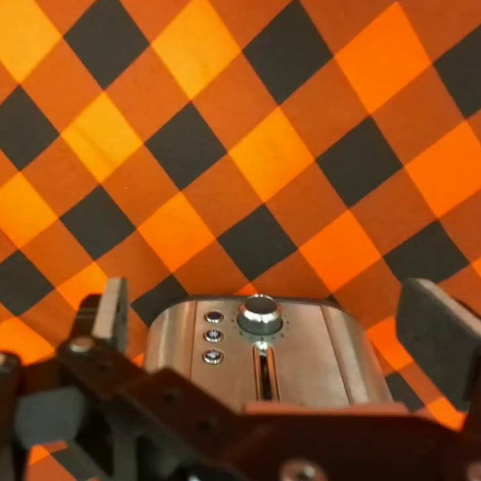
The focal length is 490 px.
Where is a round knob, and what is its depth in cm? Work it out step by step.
Position in the image: (261, 321)
Opposite edges: (238, 314), (281, 314)
Size in the image = 281 − 238 = 43 px
Physical size ≈ 2.4 cm
Distance from the camera = focal length × physical size ÷ size in the image = 490 × 2.4 ÷ 43 = 27.3 cm
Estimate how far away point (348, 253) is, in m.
0.320
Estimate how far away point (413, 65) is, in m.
0.273
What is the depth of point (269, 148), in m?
0.301
